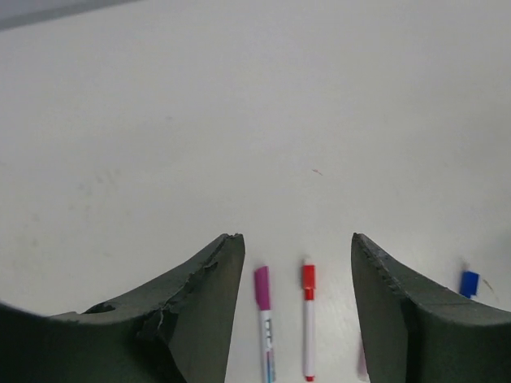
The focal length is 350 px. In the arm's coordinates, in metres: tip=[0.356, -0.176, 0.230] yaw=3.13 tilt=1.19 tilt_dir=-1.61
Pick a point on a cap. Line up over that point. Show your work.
Cap: at (262, 272)
Going straight down, the gripper lands at: (284, 281)
Gap right in the image: about -0.022 m
Gap up in the image: about 0.008 m
Image right, in the arm's axes = (cos(yaw), sin(yaw)) = (cos(3.13), sin(3.13)) = (-1.000, 0.012)
Image up, in the arm's axes = (-sin(yaw), cos(yaw)) = (-0.012, -1.000)
Move = gap right * image right + gap up * image up = -0.022 * (-1.000, 0.012) + 0.008 * (-0.012, -1.000) = (0.022, -0.008) m
Target = tip + move = (0.356, -0.176) + (0.022, -0.008) = (0.378, -0.184) m
Length of the move = sqrt(0.022^2 + (-0.008)^2) = 0.023 m
Lined up before the move (within 0.02 m)? 0.023 >= 0.02, so no
